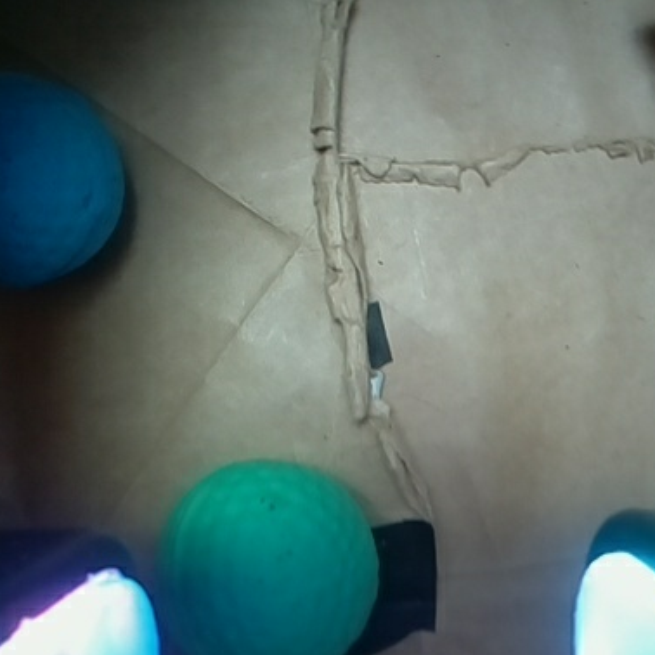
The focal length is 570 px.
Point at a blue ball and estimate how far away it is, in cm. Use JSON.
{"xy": [12, 177], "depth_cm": 9.9}
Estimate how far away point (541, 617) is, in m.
0.129
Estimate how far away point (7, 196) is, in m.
0.099
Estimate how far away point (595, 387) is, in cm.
12.8
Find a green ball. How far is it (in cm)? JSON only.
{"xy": [269, 565], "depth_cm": 9.6}
